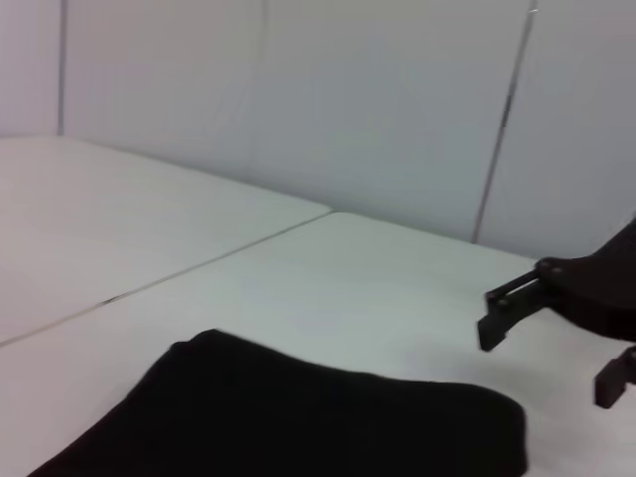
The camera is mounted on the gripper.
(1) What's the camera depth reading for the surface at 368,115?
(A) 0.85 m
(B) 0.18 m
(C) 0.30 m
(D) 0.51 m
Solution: (A) 0.85 m
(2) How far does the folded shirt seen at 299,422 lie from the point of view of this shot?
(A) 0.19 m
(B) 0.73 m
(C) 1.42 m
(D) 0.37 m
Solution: (D) 0.37 m
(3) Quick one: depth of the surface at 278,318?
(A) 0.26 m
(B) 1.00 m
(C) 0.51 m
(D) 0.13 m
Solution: (C) 0.51 m
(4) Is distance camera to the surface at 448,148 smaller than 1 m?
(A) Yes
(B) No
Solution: (A) Yes
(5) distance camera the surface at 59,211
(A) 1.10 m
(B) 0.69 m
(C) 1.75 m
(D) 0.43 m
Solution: (B) 0.69 m
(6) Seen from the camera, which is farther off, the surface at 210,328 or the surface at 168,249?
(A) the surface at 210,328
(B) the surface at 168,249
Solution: (B) the surface at 168,249
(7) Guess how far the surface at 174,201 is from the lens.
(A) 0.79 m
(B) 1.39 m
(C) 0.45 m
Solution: (A) 0.79 m
